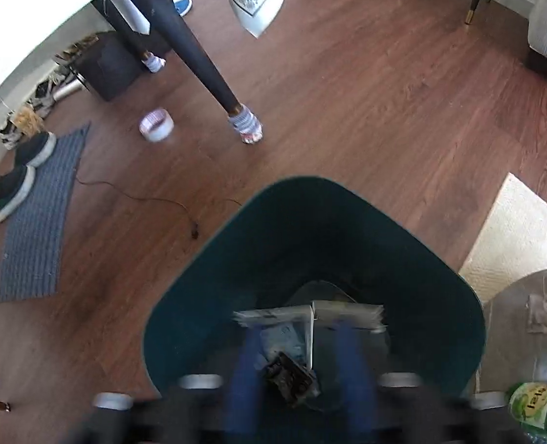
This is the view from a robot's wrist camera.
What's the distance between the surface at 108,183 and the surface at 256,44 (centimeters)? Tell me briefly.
The surface at 108,183 and the surface at 256,44 are 58.0 centimeters apart.

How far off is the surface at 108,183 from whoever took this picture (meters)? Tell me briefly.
From the lens, the surface at 108,183 is about 0.685 meters away.

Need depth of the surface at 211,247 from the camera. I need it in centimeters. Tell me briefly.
Relative to the camera, the surface at 211,247 sits at a depth of 23.5 centimeters.

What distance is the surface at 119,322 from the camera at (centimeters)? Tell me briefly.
The range from the camera to the surface at 119,322 is 53.1 centimeters.

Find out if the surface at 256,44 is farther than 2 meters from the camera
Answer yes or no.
no

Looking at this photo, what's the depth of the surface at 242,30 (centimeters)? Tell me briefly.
The surface at 242,30 has a depth from the camera of 86.2 centimeters.

